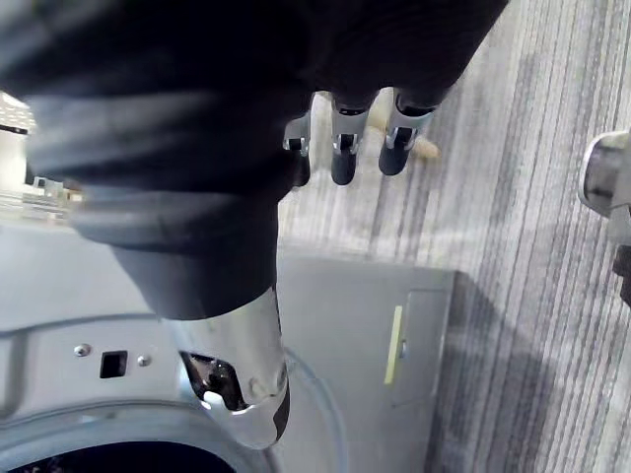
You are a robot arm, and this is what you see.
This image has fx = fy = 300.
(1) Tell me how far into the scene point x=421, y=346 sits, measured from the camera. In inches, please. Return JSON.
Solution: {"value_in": 16.2}
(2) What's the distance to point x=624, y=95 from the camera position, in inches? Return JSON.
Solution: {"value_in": 13.0}
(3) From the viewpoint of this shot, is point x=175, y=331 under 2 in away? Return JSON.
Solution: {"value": false}
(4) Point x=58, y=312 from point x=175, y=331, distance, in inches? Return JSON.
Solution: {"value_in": 6.6}
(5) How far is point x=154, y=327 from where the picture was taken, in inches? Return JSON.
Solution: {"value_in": 8.3}
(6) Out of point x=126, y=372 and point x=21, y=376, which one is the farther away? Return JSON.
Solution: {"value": "point x=126, y=372"}
